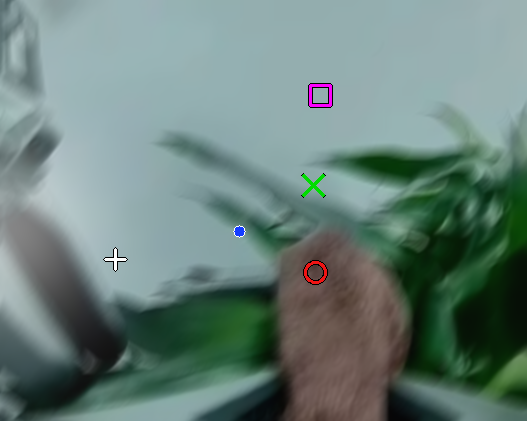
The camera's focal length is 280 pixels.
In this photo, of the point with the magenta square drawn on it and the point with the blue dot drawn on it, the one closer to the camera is the point with the magenta square drawn on it.
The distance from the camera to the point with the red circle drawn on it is 95 millimeters.
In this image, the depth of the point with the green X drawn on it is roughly 409 millimeters.
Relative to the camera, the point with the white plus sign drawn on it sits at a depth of 440 millimeters.
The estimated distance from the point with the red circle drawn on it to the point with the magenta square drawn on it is 312 millimeters.
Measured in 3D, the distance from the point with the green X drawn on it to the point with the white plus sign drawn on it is 334 millimeters.
